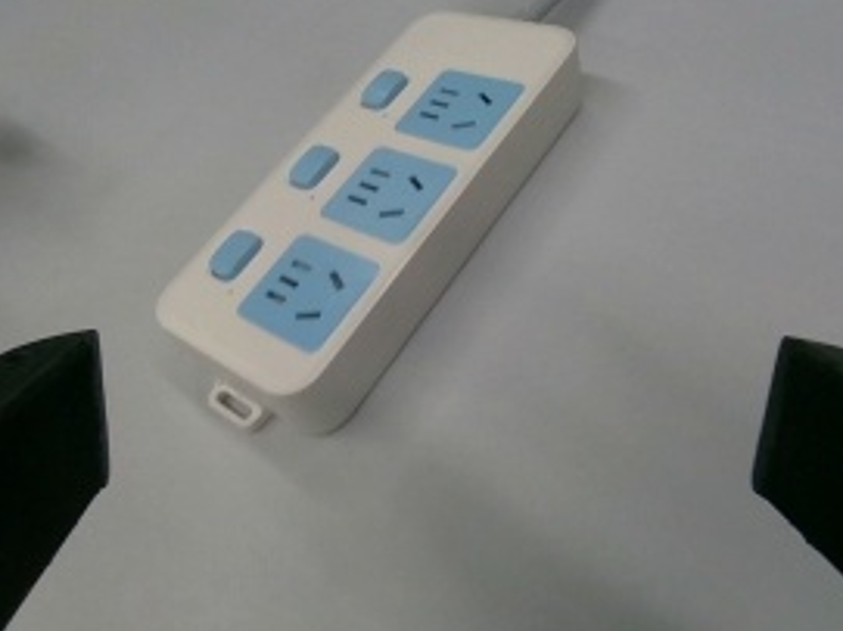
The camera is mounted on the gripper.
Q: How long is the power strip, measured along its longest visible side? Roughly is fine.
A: 0.18m
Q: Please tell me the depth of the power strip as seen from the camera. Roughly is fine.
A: 0.22m
